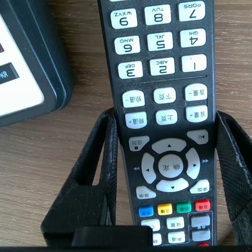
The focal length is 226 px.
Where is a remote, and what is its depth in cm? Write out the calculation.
Position in the image: (164, 69)
Opposite edges: (118, 123), (214, 121)
Size in the image = √((214 − 118)² + (123 − 121)²) = 96 px
Real size ≈ 5.3 cm
Distance = focal length × real size / size in the image = 226 × 5.3 / 96 = 12.5 cm
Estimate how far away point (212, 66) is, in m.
0.115
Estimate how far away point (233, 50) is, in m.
0.122
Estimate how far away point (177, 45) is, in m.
0.111
